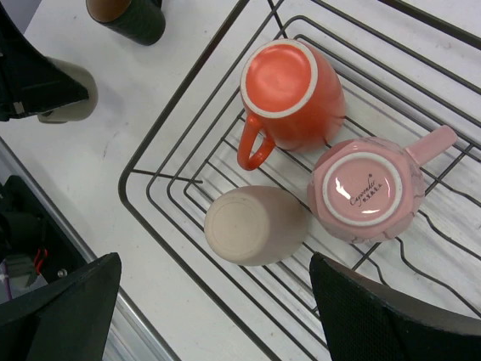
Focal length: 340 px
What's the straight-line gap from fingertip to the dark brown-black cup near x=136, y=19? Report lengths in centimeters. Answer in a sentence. The gap from the gripper tips to the dark brown-black cup near x=136, y=19 is around 33.9 centimeters.
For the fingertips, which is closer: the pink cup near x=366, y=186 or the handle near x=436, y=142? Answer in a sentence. For the pink cup near x=366, y=186 versus the handle near x=436, y=142, the item nearer the tool tip is the pink cup.
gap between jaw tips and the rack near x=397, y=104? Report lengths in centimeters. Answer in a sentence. From the fingertips, the distance to the rack comes to 27.8 centimeters.
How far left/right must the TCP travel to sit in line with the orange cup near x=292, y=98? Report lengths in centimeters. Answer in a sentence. With respect to the gripper tips, the lateral displacement of the orange cup near x=292, y=98 is 5.6 centimeters right.
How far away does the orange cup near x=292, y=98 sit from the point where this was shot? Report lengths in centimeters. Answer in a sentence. As far as I can tell, the orange cup near x=292, y=98 is 23.7 centimeters from the camera.
